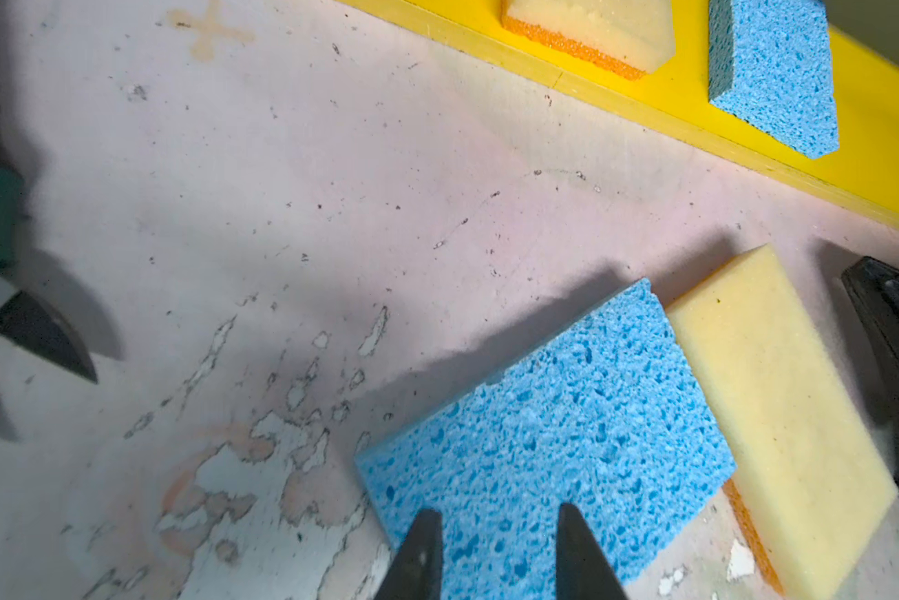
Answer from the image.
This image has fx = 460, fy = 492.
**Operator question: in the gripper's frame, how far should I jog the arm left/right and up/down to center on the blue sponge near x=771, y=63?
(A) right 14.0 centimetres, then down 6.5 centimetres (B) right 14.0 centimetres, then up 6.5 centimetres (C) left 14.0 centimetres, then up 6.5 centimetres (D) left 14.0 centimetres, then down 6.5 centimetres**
B

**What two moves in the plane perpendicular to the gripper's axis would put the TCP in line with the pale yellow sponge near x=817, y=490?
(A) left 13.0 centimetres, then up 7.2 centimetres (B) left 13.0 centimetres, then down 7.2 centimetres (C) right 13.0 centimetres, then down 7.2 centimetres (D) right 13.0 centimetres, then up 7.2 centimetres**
C

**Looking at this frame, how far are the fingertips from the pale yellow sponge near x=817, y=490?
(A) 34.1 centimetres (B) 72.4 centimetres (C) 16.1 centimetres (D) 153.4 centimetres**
C

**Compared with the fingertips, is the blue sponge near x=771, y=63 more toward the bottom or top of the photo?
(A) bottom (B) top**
B

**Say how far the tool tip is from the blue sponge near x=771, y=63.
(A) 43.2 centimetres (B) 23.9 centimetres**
B

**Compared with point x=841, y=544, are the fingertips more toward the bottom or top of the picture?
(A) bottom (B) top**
B

